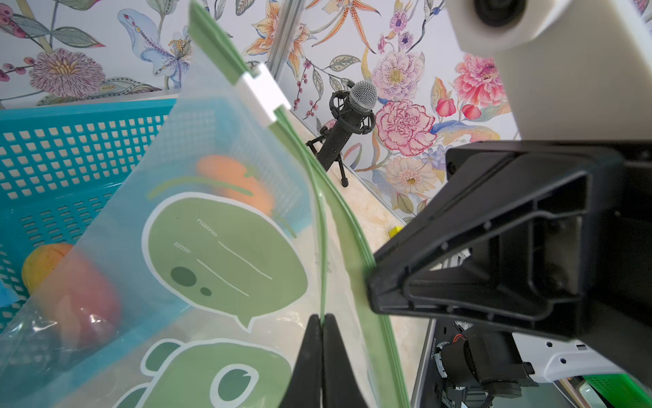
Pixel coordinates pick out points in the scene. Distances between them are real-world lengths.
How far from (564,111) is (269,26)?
0.705 m

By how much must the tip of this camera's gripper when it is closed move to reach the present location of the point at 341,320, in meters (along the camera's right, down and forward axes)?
(0.008, 0.003, 0.012)

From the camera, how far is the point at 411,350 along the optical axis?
16.52 inches

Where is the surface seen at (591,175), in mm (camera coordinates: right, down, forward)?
(83, -7, 71)

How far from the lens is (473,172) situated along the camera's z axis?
98 millimetres

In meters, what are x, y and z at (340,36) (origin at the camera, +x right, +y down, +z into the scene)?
(0.045, -0.392, 0.590)

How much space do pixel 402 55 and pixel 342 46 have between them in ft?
0.529

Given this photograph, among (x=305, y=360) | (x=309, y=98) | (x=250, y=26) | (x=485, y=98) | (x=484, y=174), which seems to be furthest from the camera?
(x=309, y=98)

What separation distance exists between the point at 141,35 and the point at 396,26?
20.10 inches

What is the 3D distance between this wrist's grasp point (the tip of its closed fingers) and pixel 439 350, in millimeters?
458

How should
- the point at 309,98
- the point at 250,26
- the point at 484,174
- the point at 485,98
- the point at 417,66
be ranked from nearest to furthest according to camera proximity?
the point at 484,174 → the point at 485,98 → the point at 417,66 → the point at 250,26 → the point at 309,98

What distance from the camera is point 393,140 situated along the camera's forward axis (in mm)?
626

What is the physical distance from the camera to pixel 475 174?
0.316 ft

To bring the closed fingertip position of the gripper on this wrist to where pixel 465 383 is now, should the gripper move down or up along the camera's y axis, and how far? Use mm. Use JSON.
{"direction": "down", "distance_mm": 238}

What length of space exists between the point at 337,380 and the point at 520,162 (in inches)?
3.80

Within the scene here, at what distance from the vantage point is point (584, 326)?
0.081 m

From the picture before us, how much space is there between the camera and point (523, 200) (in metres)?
0.075

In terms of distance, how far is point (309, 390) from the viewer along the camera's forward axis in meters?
0.060

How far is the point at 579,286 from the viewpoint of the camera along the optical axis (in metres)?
0.078

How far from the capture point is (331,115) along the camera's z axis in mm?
697

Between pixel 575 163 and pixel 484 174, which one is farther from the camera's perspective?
pixel 484 174

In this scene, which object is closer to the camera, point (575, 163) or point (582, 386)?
point (575, 163)

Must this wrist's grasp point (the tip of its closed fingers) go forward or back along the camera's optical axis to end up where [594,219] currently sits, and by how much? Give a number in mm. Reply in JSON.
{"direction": "back", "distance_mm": 23}

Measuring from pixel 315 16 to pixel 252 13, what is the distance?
0.529 ft

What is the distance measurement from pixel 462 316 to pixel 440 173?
57.7 cm

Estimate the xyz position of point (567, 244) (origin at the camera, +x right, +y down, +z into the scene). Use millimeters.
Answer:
(82, 15, 77)
